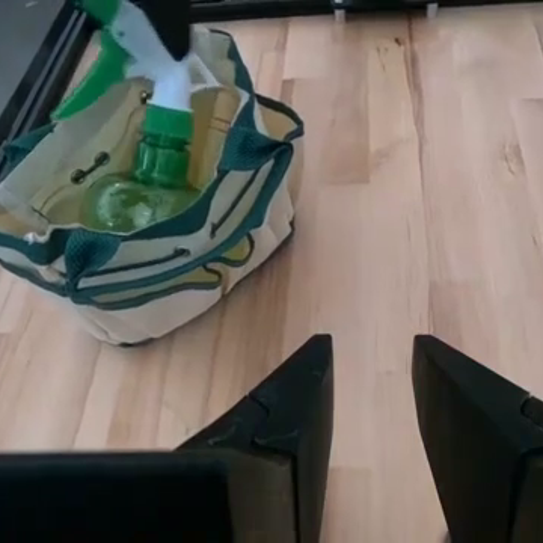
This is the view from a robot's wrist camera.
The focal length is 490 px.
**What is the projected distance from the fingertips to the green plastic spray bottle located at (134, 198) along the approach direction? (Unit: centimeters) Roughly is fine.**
Roughly 19 centimeters ahead of the tips.

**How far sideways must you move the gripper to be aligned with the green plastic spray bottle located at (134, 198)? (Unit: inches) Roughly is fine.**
Roughly 5 inches left for the green plastic spray bottle located at (134, 198).

